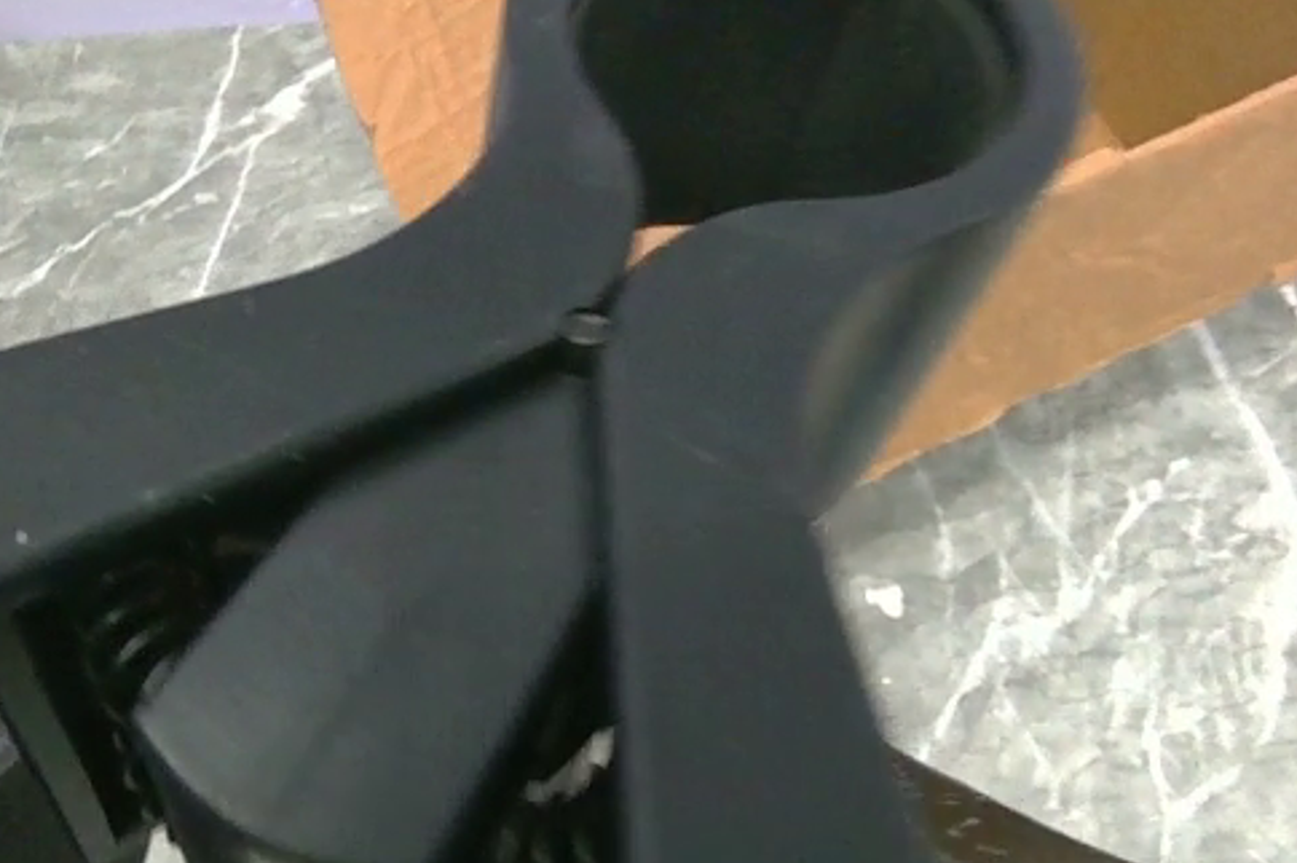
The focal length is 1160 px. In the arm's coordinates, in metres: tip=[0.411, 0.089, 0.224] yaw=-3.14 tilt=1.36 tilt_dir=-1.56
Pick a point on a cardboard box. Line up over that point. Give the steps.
Cardboard box: at (1284, 1)
Going straight down, the gripper lands at: (435, 665)
Offset right in the image ≈ 0.257 m
Offset up in the image ≈ 0.267 m
Image right, in the arm's axes = (cos(yaw), sin(yaw)) = (cos(-3.14), sin(-3.14)) = (-1.000, -0.002)
Image up, in the arm's axes = (-sin(yaw), cos(yaw)) = (0.002, -1.000)
Move = offset right × image right + offset up × image up = 0.257 × (-1.000, -0.002) + 0.267 × (0.002, -1.000) = (-0.256, -0.268) m
Target = tip + move = (0.411, 0.089) + (-0.256, -0.268) = (0.155, -0.179) m
Length of the move = √((-0.256)² + (-0.268)²) = 0.371 m
Already lined up (within 0.02 m)? 0.371 ≥ 0.02, so no
